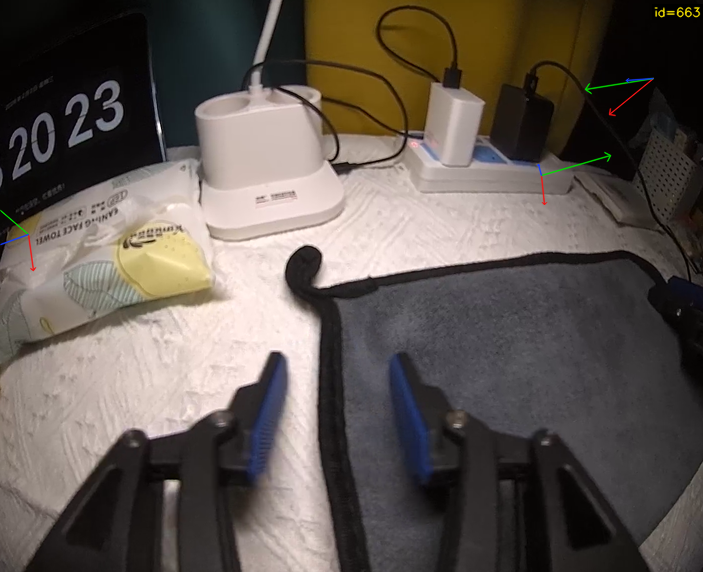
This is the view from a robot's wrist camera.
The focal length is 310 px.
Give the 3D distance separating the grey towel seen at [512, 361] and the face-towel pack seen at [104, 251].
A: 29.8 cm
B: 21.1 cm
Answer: B: 21.1 cm
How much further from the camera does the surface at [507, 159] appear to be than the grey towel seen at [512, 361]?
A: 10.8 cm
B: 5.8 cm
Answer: A: 10.8 cm
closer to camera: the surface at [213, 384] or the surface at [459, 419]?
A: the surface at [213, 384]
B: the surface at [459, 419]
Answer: B: the surface at [459, 419]
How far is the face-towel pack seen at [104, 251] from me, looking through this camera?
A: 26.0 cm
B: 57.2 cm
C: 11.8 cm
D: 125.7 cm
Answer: C: 11.8 cm
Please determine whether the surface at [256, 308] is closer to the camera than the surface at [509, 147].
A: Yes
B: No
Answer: A: Yes
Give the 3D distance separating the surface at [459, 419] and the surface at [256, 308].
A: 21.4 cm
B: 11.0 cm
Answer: B: 11.0 cm
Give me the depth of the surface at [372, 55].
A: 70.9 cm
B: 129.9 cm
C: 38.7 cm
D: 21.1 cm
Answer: D: 21.1 cm
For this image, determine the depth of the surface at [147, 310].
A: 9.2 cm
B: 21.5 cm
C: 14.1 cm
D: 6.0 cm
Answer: C: 14.1 cm
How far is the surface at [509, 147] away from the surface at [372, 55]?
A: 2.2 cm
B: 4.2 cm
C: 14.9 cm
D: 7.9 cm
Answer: C: 14.9 cm
